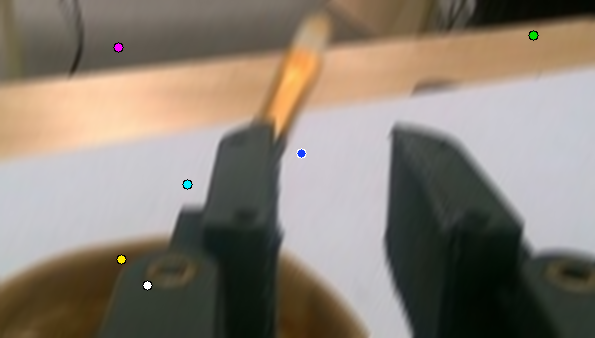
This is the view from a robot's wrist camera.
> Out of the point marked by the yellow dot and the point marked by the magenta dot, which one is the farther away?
The point marked by the magenta dot
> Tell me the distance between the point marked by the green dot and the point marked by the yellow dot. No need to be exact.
About 0.46 m
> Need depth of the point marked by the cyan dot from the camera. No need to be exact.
About 0.26 m
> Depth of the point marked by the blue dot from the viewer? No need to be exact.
About 0.29 m
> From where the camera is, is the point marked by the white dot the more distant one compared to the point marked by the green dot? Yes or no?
No
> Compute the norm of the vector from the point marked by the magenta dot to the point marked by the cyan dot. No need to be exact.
About 1.68 m
